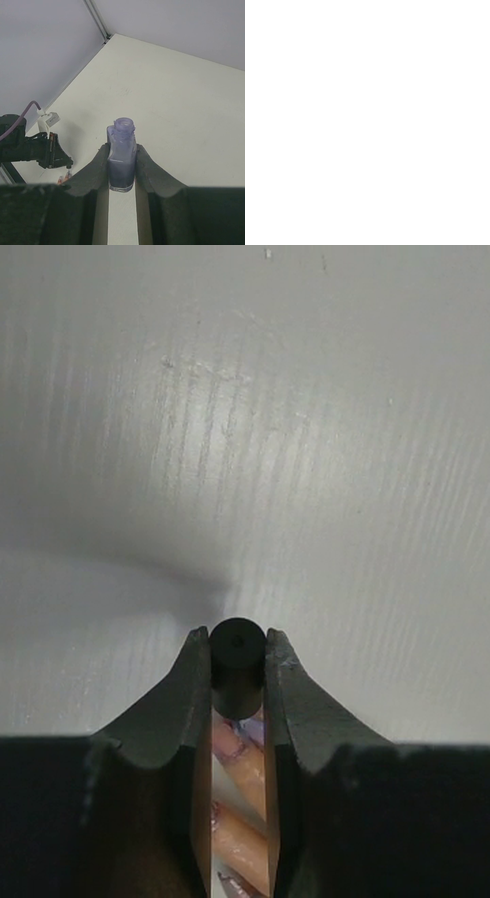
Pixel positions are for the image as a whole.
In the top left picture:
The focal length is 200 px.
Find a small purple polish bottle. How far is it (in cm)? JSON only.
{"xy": [123, 148], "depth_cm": 12.3}
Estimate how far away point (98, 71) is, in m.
0.83
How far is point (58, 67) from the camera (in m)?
0.87
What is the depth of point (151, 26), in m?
0.71
